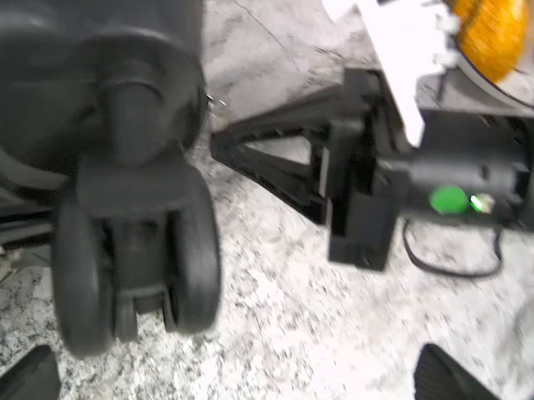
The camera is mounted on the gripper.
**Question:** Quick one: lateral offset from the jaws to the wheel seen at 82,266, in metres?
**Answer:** Left: 0.037 metres.

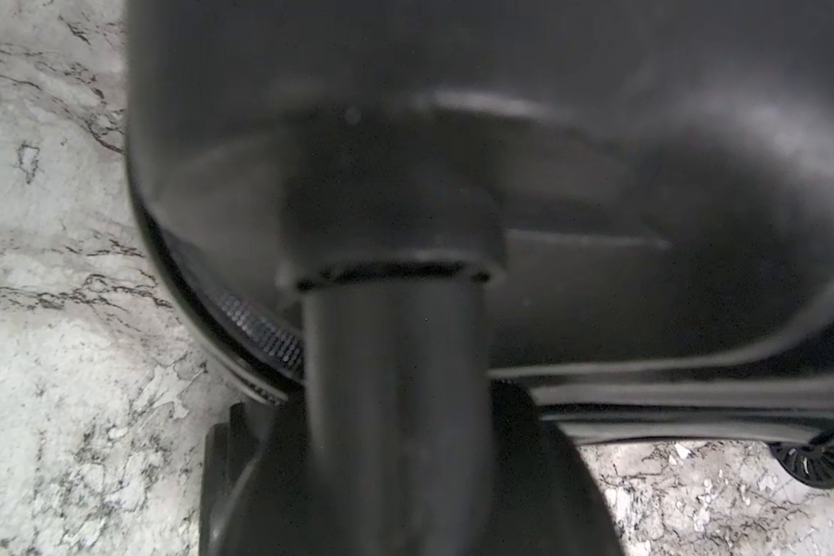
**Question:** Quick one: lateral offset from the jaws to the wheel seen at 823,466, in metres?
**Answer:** Right: 0.223 metres.

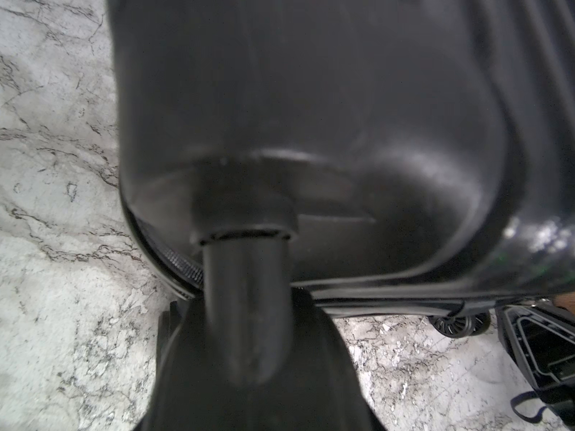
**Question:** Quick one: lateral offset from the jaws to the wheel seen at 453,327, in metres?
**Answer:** Right: 0.234 metres.

